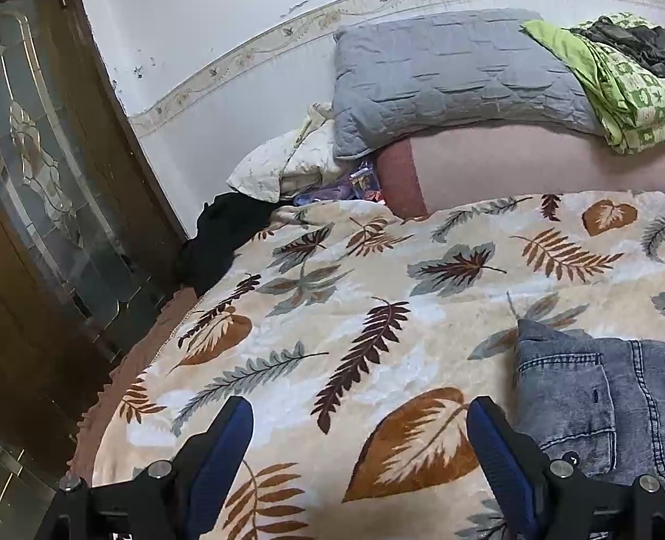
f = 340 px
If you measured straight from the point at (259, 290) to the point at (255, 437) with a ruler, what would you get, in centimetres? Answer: 29.0 centimetres
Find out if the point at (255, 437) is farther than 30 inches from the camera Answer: no
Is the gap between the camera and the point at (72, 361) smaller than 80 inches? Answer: yes
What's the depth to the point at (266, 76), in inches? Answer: 37.3 inches
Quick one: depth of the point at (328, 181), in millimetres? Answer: 795 millimetres
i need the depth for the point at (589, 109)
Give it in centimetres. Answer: 47.8 centimetres
